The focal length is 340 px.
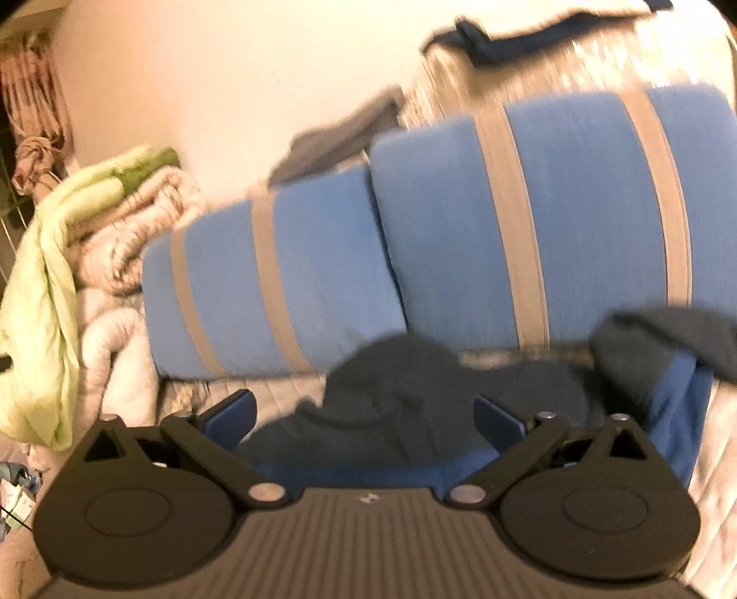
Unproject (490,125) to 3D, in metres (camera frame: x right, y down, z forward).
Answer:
(0.160, -0.239, 0.374)

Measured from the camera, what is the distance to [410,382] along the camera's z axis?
0.391 meters

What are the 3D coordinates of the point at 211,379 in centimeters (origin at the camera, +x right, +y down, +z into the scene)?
(-33.2, 14.7, 67.8)

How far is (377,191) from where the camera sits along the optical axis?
1.521ft

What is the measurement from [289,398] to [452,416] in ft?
1.074

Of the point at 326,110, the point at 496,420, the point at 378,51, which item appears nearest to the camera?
the point at 496,420

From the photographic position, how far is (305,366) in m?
0.586

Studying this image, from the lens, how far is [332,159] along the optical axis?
561 mm

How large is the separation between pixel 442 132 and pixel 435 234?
5.61 inches

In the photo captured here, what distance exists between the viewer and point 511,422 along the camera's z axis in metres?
0.097

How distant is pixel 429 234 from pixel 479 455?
27.7cm

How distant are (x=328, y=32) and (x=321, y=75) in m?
0.113

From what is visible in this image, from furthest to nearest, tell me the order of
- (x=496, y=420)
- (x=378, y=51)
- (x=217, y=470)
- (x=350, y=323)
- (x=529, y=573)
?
(x=378, y=51) > (x=350, y=323) > (x=496, y=420) > (x=217, y=470) > (x=529, y=573)

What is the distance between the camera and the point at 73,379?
0.461 m

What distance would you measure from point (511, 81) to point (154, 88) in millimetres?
1048

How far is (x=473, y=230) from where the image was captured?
40.8 centimetres

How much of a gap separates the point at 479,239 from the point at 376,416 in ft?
0.827

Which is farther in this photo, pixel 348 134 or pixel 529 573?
pixel 348 134

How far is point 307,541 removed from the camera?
0.045 meters

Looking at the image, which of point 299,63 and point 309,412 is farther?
point 299,63

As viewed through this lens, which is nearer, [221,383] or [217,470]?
[217,470]

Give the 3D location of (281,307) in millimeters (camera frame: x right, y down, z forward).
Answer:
(-136, -7, 544)

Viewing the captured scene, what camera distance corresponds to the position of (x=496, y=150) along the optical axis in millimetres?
372
